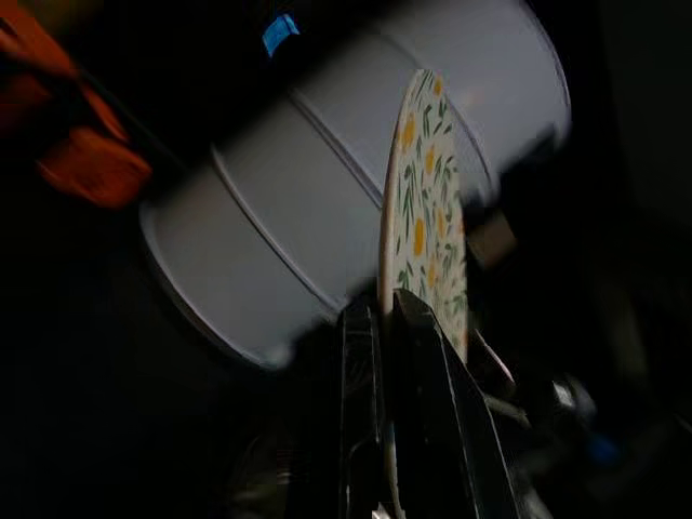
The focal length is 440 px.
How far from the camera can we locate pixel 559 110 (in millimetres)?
430

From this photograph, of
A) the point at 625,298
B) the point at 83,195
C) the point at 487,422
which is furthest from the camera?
the point at 625,298

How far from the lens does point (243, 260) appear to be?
1.299 feet

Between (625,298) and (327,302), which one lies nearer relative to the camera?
(327,302)

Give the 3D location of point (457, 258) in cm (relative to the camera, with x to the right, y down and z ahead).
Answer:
(5.6, 0.2, 23.0)

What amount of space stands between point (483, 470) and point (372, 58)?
0.395m

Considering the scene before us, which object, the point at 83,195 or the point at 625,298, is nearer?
the point at 83,195

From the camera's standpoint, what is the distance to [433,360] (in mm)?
76

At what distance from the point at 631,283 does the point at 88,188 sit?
91.9cm

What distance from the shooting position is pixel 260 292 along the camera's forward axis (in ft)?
1.336

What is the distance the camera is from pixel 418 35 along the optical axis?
1.279 feet

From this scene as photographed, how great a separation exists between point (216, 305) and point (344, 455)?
0.358m

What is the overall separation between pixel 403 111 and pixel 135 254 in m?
0.355

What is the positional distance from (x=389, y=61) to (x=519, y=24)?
12.0 centimetres

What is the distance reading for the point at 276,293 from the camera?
412mm

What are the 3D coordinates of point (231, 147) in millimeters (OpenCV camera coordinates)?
(-112, -103, 415)

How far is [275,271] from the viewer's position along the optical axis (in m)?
0.403

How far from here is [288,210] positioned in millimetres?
392

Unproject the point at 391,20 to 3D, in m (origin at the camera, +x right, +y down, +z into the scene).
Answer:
(0.038, -0.215, 0.399)

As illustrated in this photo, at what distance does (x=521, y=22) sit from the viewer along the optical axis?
15.35 inches

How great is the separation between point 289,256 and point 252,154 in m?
0.100

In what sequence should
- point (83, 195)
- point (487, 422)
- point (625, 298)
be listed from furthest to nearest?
1. point (625, 298)
2. point (83, 195)
3. point (487, 422)
